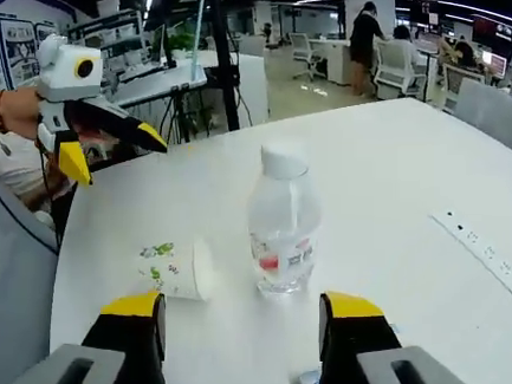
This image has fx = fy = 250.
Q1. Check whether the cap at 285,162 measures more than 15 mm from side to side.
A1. Yep.

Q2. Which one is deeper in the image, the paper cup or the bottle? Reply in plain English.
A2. I think the paper cup.

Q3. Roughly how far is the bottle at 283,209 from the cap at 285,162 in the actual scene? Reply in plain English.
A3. Just about 35 mm.

